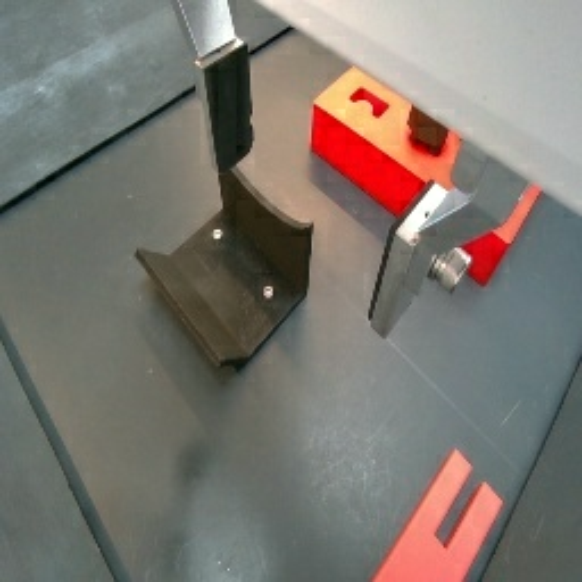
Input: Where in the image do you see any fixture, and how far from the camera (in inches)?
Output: (230, 278), 13.6 in
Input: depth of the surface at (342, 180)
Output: Approximately 16.4 in
